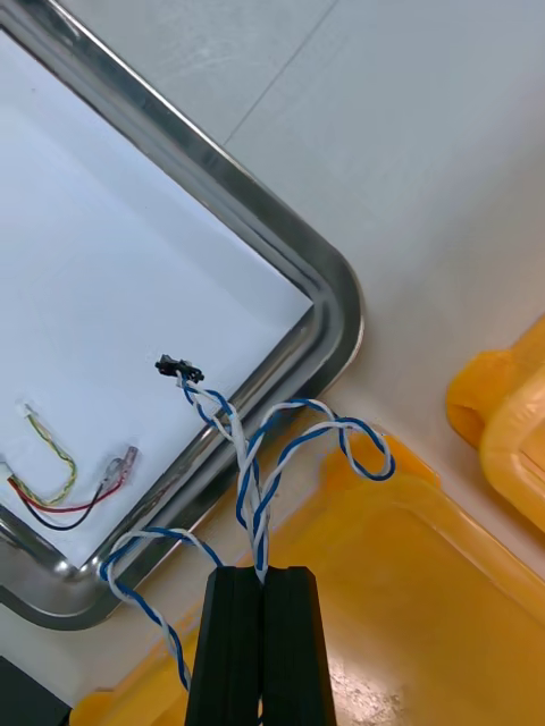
Operator: distance between the point at <258, 141> and the metal tray at <285, 251>?
Robot: Roughly 0.058 m.
Operator: i need the depth for the point at <404, 672>
Robot: Roughly 0.271 m.
Operator: What distance is the metal tray at <285, 251> from the camera at?
Robot: Roughly 0.203 m.
Operator: Depth of the point at <279, 184> from the viewer?
Robot: Roughly 0.217 m.
Operator: I'd like the distance from the camera to the point at <258, 141>.
Robot: Roughly 0.214 m.
Operator: Camera-to-point at <300, 309> range?
Robot: Roughly 0.226 m.
Operator: I want the one farther from the camera, the point at <48, 114> or the point at <474, 643>.
Robot: The point at <474, 643>.
Operator: Are the camera and the point at <503, 47> more than 0.35 m apart? Reply YES or NO.
Robot: NO.
